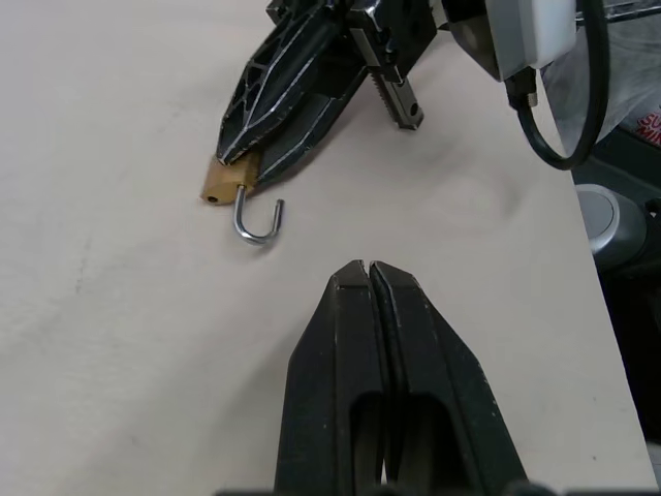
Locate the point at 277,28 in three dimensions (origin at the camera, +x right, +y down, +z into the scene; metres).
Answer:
(-0.020, -0.081, 0.148)

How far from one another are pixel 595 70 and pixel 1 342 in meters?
0.194

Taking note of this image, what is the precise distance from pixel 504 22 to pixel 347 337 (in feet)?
0.388

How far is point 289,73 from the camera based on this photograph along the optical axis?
14.4 centimetres

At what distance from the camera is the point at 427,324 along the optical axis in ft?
0.231

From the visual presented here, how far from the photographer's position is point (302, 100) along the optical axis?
0.157 m

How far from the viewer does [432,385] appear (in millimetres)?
61

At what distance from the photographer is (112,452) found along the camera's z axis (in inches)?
3.91

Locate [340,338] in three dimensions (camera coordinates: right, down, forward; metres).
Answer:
(0.002, 0.015, 0.067)

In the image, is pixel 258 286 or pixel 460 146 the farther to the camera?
pixel 460 146

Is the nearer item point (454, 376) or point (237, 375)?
point (454, 376)

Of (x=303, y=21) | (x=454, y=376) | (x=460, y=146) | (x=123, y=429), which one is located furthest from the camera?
(x=460, y=146)

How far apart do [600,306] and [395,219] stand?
0.089m

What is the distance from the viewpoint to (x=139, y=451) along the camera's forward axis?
0.100 m

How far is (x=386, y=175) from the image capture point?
0.174 metres

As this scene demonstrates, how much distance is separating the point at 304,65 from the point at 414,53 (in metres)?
0.045

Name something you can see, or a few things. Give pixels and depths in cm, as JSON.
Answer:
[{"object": "padlock", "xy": [224, 183], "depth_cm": 14.4}]

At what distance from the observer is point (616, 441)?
0.127 metres
